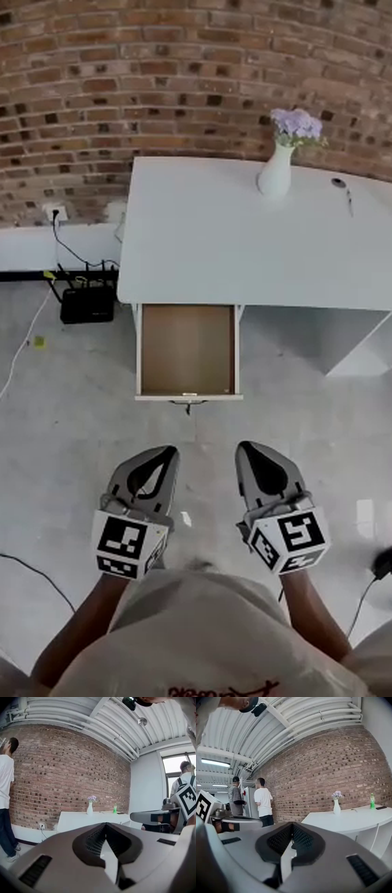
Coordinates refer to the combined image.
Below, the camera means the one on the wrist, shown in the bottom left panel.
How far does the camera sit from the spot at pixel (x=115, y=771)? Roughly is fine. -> 147 cm.
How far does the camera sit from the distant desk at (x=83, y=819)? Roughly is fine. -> 71 cm.
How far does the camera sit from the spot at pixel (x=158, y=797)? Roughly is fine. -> 104 cm.
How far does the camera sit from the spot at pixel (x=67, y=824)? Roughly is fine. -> 53 cm.
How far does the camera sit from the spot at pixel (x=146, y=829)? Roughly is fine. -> 11 cm.
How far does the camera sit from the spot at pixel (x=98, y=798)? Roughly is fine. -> 125 cm.
